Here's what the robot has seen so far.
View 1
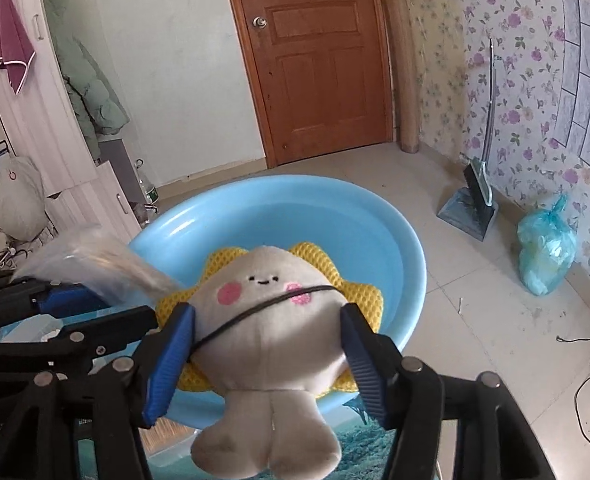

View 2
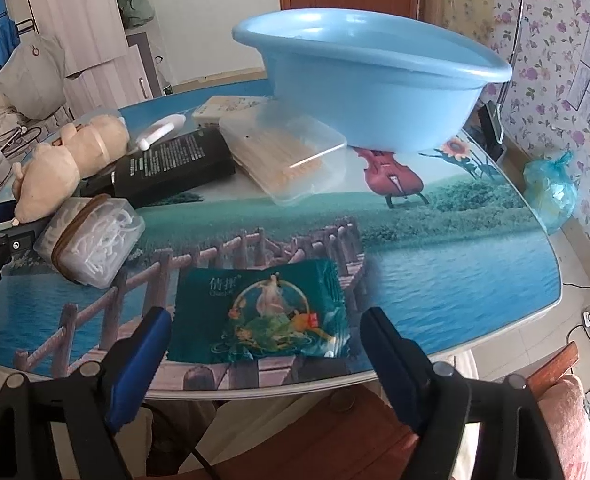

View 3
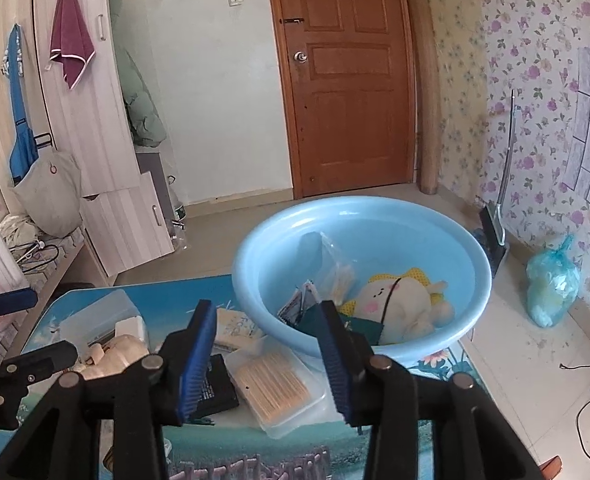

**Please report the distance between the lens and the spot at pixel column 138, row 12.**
about 1034 mm

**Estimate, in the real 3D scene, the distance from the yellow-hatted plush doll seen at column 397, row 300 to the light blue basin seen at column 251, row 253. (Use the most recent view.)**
about 151 mm

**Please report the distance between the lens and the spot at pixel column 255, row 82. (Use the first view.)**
about 1413 mm

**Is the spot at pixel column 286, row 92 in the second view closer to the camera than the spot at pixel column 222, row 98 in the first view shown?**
yes

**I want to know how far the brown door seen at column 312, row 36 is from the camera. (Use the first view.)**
about 1318 mm

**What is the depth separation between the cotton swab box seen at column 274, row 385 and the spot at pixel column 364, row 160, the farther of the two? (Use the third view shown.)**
about 1567 mm

